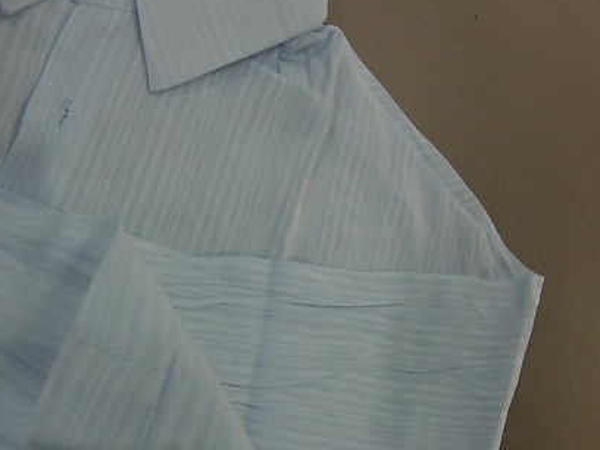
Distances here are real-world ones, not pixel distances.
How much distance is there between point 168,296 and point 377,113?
0.514 ft

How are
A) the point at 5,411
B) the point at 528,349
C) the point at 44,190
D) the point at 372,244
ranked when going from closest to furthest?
the point at 5,411 < the point at 44,190 < the point at 372,244 < the point at 528,349

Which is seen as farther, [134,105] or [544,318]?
[544,318]

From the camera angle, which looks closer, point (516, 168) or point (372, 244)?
point (372, 244)

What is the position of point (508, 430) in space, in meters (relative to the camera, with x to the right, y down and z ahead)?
(0.120, 0.118, 0.391)

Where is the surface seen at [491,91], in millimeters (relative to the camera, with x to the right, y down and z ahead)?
(116, -80, 427)

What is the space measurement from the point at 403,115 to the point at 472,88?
0.194 ft

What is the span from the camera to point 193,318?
29.8 cm

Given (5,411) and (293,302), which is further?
(293,302)

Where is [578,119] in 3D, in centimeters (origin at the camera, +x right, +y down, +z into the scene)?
(18.5, -6.9, 46.7)

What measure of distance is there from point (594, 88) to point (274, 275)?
289mm

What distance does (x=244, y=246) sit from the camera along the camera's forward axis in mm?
318

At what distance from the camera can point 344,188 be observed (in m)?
0.357

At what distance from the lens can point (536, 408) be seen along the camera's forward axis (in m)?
0.406

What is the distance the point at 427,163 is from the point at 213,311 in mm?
156

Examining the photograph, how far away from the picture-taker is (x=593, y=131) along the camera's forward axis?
1.555 feet

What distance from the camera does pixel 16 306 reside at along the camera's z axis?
26.0 centimetres

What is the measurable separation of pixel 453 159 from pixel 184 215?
6.82 inches

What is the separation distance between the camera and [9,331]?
0.842 ft

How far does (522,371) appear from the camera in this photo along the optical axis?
0.405 meters

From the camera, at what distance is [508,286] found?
396mm

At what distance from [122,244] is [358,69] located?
16.8 cm

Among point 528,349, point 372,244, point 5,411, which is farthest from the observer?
point 528,349
